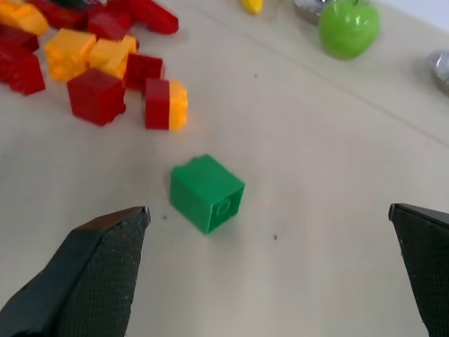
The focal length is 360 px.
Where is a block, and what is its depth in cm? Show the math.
Pixel: (206, 192)
Opposite edges: (177, 166), (232, 216)
Span in the image = sqrt((232 - 177)**2 + (216 - 166)**2) = 74 px
Physical span ~ 5.0 cm
Distance from the camera = focal length * physical span / span in the image = 360 * 5.0 / 74 = 24.3 cm
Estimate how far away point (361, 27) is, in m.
0.444
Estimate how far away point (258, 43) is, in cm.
46.6
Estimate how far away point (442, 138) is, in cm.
38.5
